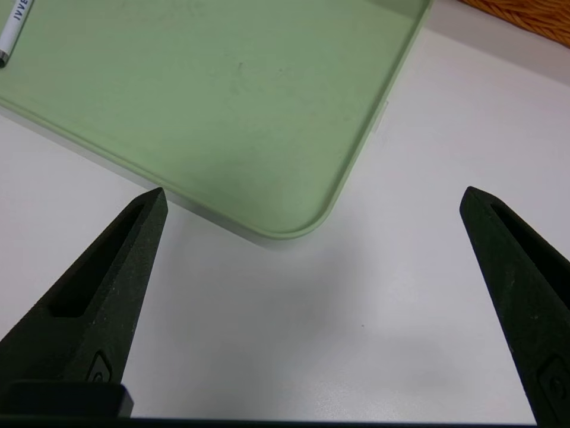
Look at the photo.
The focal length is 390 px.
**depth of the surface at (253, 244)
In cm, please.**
24.3 centimetres.

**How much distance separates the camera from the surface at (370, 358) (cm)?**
Approximately 22.2 centimetres.

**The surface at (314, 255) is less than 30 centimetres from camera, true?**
Yes

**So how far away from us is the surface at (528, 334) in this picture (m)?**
Estimated at 0.083 metres.

